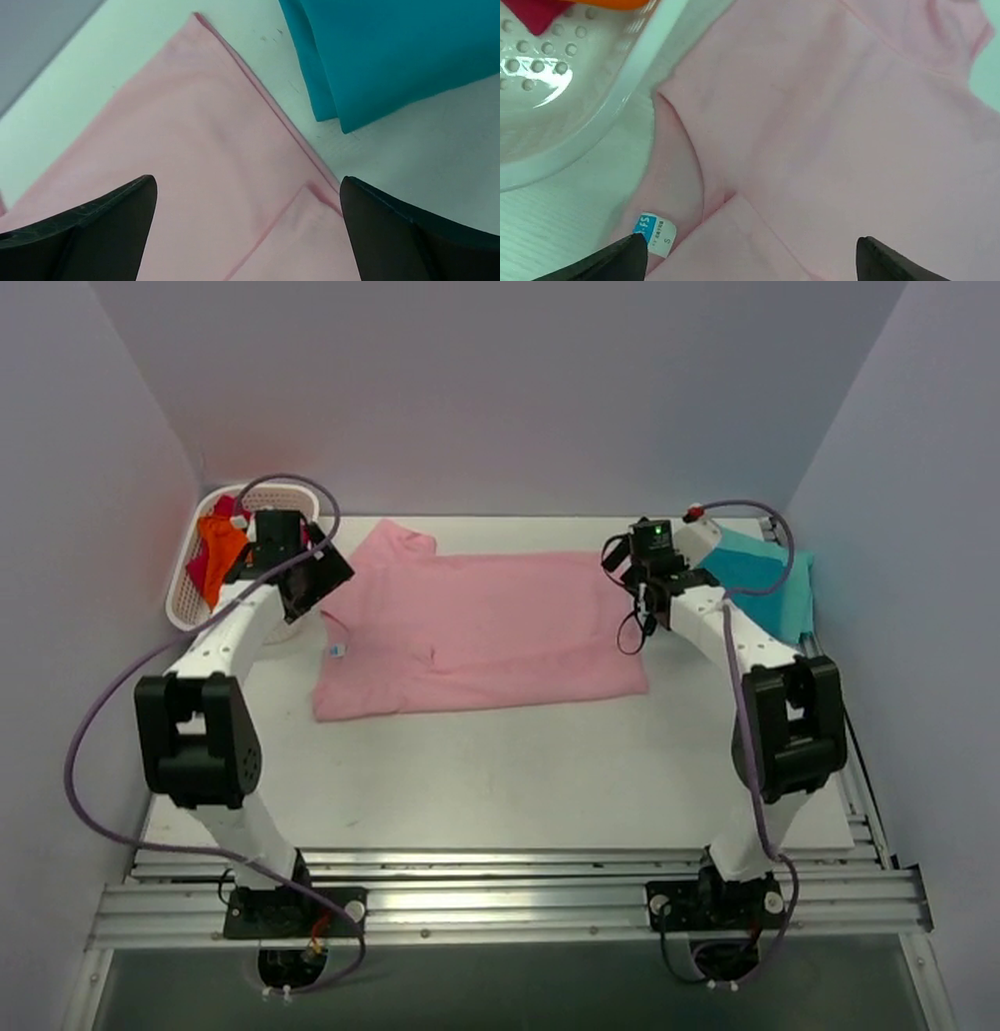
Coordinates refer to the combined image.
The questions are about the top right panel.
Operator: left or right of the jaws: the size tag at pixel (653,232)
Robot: Left.
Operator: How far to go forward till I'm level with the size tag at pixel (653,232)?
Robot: About 6.7 centimetres.
